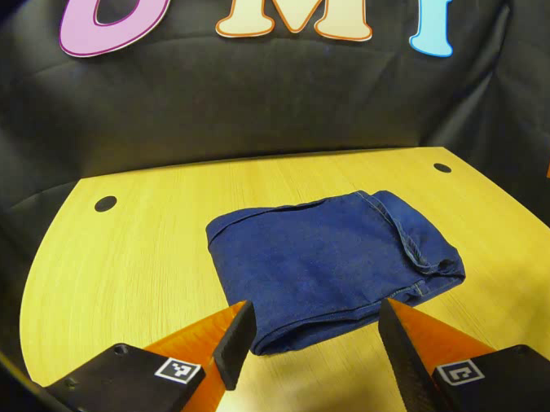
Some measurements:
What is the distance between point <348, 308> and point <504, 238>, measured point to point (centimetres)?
The distance is about 40.1 centimetres.
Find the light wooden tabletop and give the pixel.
<127, 260>
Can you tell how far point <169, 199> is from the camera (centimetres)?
Approximately 47.3 centimetres.
